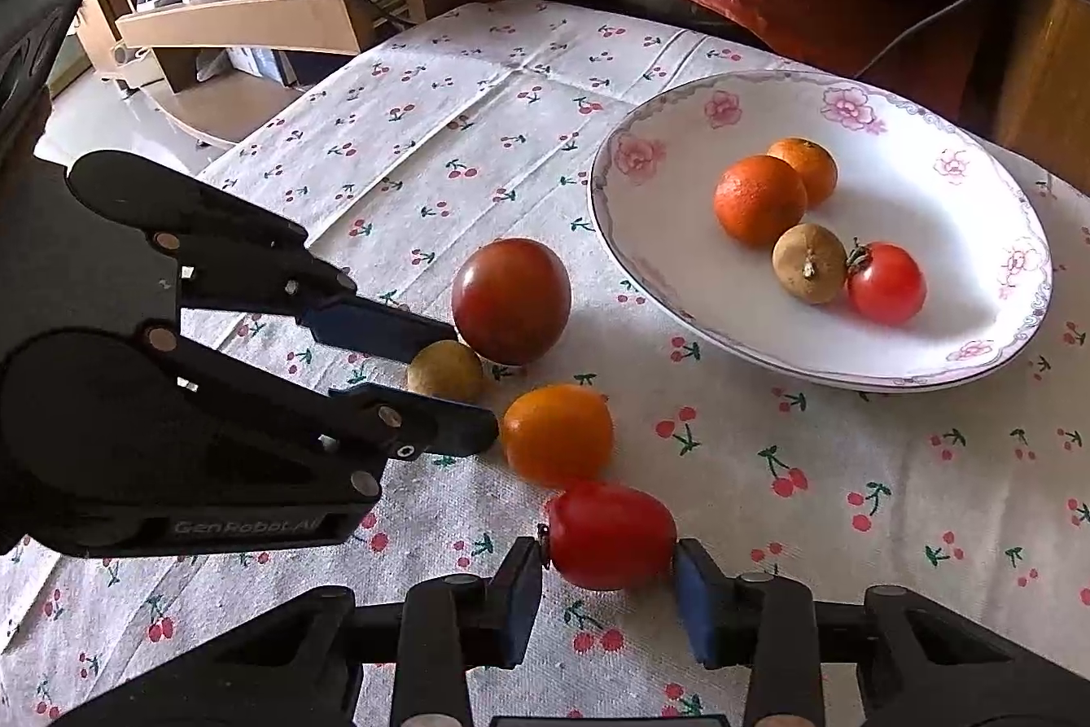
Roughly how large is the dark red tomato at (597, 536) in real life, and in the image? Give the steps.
True size ≈ 3.2 cm
Edge pixels: (548, 536), (676, 536)
Apparent size = 676 - 548 = 128 px
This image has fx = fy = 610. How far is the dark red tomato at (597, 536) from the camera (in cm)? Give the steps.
Distance = focal length · true size / apparent size = 610 · 3.2 / 128 = 15.2 cm
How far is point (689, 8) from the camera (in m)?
0.332
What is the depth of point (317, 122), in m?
0.306
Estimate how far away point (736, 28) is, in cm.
32.0
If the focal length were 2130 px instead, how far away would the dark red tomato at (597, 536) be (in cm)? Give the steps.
Distance = focal length · true size / apparent size = 2130 · 3.2 / 128 = 53.2 cm
